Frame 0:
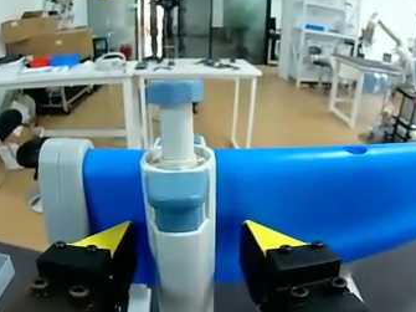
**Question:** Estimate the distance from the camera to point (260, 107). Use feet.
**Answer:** 10.3

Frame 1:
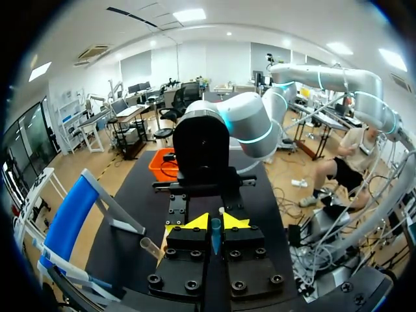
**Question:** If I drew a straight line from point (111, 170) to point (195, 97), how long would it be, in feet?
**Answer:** 7.8

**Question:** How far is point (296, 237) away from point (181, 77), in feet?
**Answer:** 17.7

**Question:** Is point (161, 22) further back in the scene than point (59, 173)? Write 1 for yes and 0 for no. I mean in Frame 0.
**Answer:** 1

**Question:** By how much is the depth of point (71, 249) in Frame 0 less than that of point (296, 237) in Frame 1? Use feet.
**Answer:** 2.7

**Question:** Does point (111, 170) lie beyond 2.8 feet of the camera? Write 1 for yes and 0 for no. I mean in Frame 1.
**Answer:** 1

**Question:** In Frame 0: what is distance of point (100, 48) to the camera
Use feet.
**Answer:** 12.3

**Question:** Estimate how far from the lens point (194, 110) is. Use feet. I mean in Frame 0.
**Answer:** 9.9

